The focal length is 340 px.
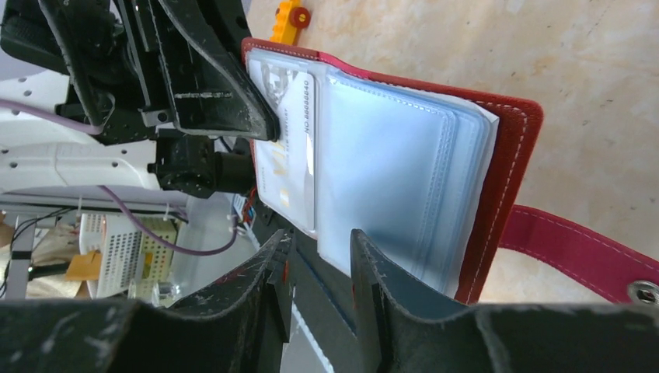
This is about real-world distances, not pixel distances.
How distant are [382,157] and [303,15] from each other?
1.353 ft

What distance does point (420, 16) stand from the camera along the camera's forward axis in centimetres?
30.8

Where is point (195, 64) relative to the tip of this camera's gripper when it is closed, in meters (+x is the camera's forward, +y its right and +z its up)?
(0.046, -0.074, 0.093)

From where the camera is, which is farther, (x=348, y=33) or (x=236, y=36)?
(x=348, y=33)

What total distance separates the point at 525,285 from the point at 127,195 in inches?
31.24

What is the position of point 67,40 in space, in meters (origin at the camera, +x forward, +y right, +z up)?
(0.226, -0.178, 0.101)

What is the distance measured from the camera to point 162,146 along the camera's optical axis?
436mm

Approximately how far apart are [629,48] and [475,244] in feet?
0.56

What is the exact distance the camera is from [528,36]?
231 millimetres

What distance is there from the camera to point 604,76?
194mm

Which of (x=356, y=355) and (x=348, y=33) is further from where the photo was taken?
(x=348, y=33)

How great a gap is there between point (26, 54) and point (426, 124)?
0.953ft

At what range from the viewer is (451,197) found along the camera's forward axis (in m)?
0.11

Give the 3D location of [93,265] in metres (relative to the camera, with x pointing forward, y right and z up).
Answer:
(0.931, -0.661, -0.214)

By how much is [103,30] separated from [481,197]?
27.4 cm

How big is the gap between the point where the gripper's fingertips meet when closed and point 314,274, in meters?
0.25

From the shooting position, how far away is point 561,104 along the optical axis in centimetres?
21.1

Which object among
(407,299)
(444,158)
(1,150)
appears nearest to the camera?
(407,299)

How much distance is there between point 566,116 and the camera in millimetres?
208

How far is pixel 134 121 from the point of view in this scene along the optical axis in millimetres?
311

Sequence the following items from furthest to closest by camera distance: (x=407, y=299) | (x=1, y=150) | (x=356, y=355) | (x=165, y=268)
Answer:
(x=165, y=268), (x=1, y=150), (x=356, y=355), (x=407, y=299)

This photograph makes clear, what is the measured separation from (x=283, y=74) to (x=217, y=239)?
0.55 meters

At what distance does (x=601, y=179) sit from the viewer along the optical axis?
0.19 metres

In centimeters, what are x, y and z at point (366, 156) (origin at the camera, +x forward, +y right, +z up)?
(13.1, 1.4, 1.3)

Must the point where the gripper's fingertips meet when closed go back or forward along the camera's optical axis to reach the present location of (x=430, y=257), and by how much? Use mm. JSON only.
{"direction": "back", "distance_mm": 27}

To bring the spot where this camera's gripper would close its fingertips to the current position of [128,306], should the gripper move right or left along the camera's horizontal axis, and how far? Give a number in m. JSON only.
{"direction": "left", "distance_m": 0.016}

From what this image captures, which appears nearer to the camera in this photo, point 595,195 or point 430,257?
point 430,257
